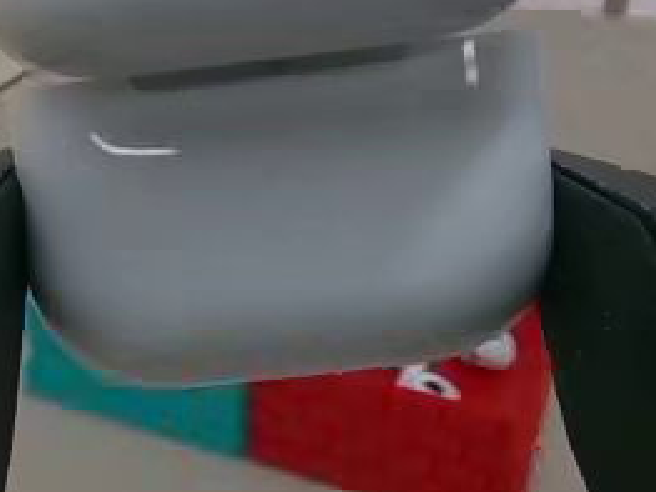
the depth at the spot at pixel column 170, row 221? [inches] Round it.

3

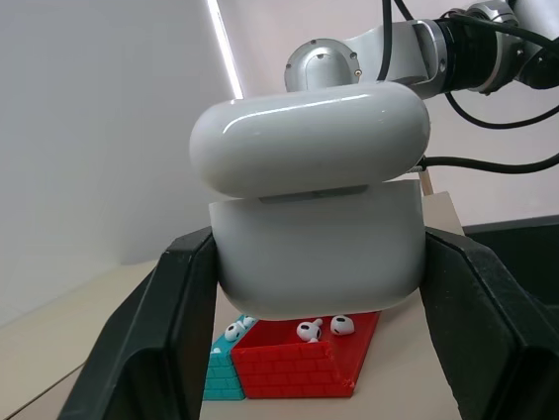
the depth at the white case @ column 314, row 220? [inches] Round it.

3

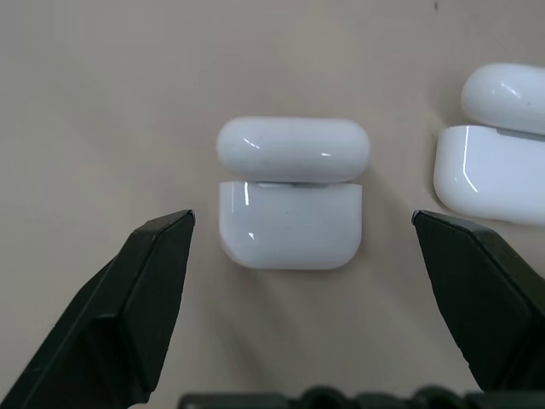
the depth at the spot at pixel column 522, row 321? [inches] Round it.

2

